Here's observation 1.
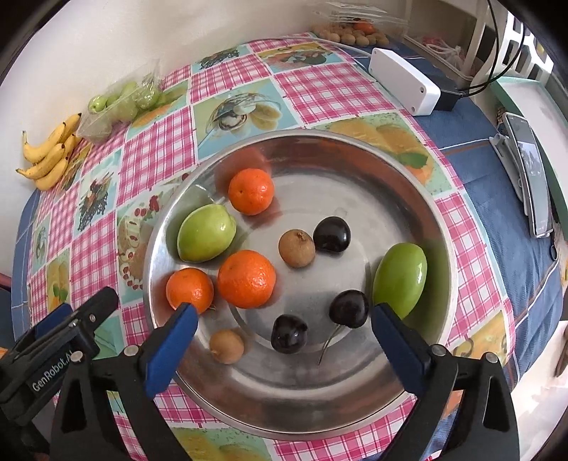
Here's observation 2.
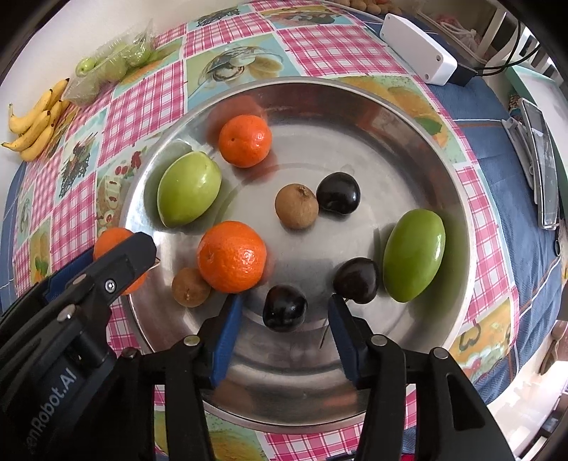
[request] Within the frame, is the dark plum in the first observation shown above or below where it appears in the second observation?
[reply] above
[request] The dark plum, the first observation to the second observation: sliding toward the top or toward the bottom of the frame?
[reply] toward the bottom
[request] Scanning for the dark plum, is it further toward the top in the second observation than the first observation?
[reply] no
